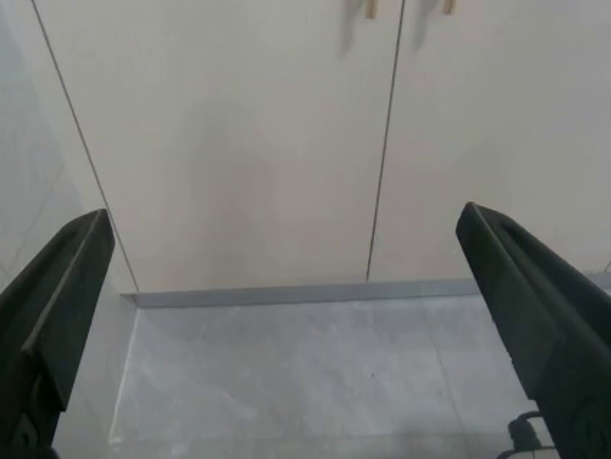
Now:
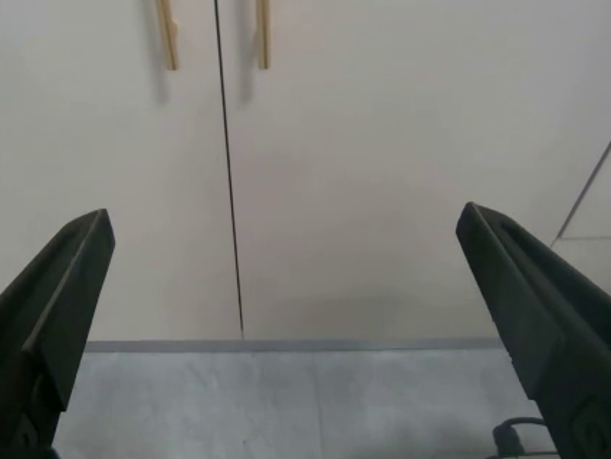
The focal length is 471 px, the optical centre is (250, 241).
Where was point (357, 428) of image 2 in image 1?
[472, 359]
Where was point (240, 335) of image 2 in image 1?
[365, 279]
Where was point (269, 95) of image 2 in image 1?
[438, 43]
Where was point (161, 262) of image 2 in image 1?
[311, 206]
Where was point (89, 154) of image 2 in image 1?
[273, 103]
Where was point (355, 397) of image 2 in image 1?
[465, 335]
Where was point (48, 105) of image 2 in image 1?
[249, 58]
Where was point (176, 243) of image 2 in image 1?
[328, 187]
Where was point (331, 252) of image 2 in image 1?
[462, 191]
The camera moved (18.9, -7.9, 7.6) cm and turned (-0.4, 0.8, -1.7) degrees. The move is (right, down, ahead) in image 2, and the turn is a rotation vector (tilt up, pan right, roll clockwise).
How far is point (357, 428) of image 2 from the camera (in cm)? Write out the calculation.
Match in image 1: (472, 359)
Lens distortion: small
Corrected for the turn = (472, 359) rotated by (0.4, -0.8, 1.7) degrees = (460, 361)
Shift in x = 460 - 357 = 103 px
Pixels from centre = 460 - 250 = 210 px
Depth = (focal length * move right - pixels from centre * move ahead) / shift = (471 * 18.9 - 210 * 7.6) / 103 = (8901.9 - 1596) / 103 = 7305.9 / 103 = 70.9 cm
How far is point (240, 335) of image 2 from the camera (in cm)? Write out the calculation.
Match in image 1: (365, 279)
Lens distortion: small
Corrected for the turn = (365, 279) rotated by (0.4, -0.8, 1.7) degrees = (357, 279)
Shift in x = 357 - 240 = 117 px
Pixels from centre = 357 - 250 = 107 px
Depth = (focal length * move right - pixels from centre * move ahead) / shift = (471 * 18.9 - 107 * 7.6) / 117 = (8901.9 - 813.2) / 117 = 8088.7 / 117 = 69.1 cm
